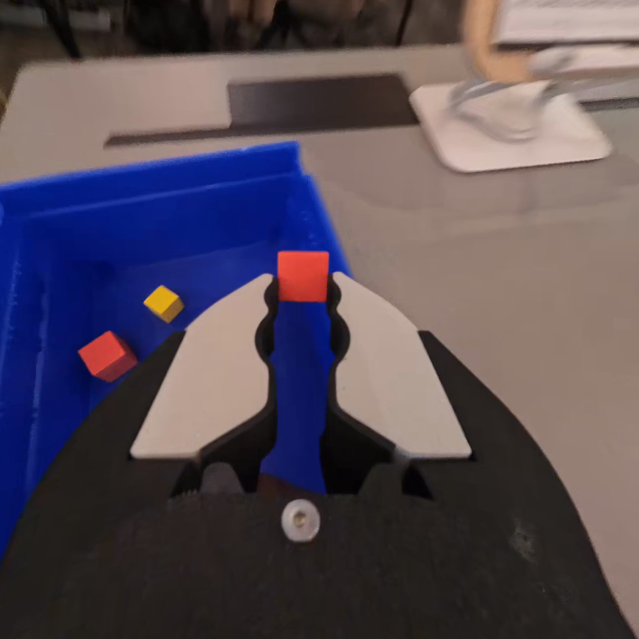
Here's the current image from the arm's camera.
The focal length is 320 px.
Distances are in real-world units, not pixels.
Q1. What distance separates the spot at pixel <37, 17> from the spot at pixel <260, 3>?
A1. ~1514 mm

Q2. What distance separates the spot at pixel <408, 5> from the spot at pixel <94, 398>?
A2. ~1891 mm

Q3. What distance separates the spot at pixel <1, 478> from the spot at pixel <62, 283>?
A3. ~140 mm

